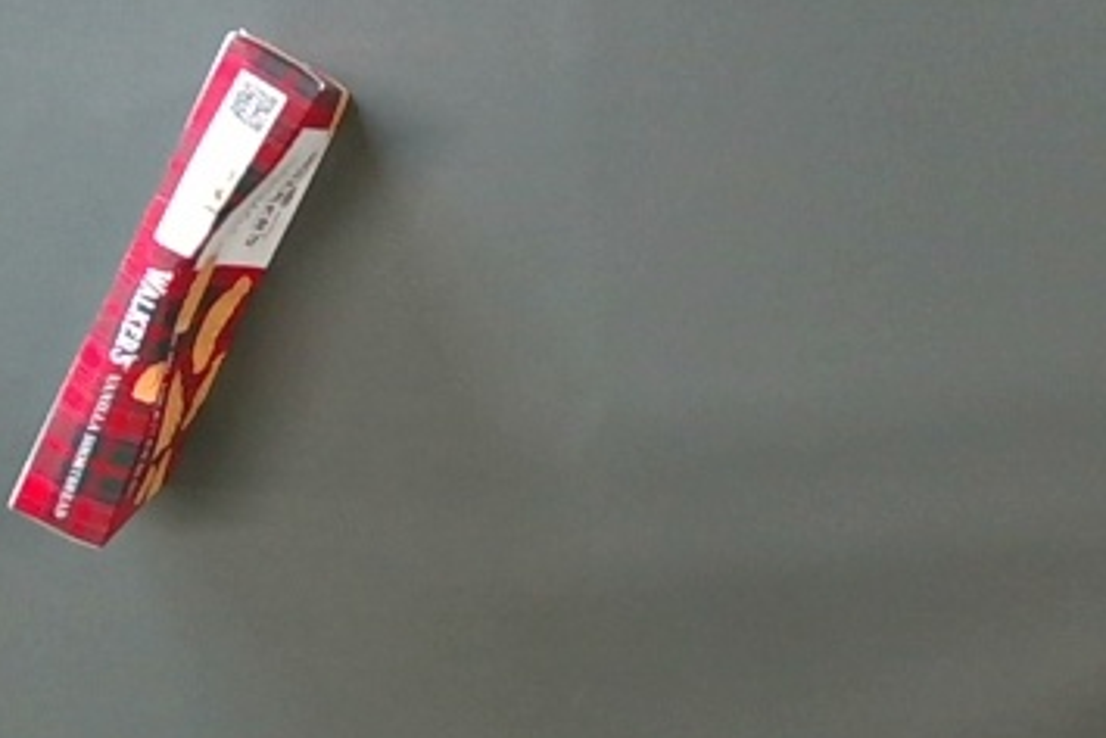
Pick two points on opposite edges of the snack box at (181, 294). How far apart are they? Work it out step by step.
Physical size ≈ 21.1 cm
Edges: (67, 537), (291, 61)
Apparent size = √((291 - 67)² + (537 - 61)²) = 526 px
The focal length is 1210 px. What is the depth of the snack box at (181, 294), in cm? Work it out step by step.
Depth = focal length · physical size / apparent size = 1210 · 21.1 / 526 = 48.5 cm
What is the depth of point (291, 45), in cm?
54.5
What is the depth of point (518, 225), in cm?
56.3
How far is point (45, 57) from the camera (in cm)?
54.7
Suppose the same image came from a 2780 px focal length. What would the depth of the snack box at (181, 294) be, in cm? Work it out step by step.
Depth = focal length · physical size / apparent size = 2780 · 21.1 / 526 = 111.5 cm
